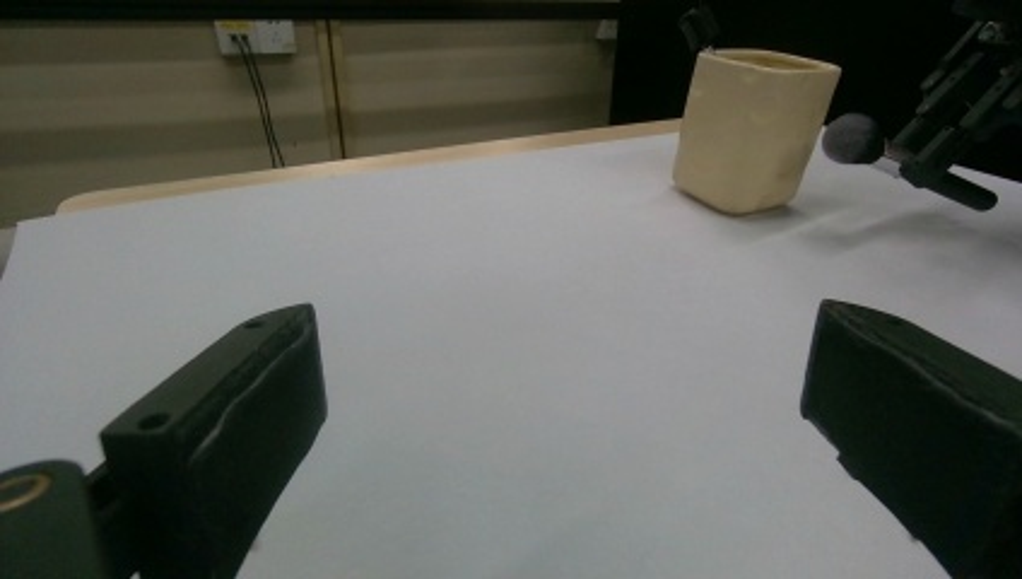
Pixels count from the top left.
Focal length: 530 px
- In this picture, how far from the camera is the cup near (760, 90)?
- I'd estimate 35.5 centimetres.
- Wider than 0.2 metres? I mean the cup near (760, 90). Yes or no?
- No.
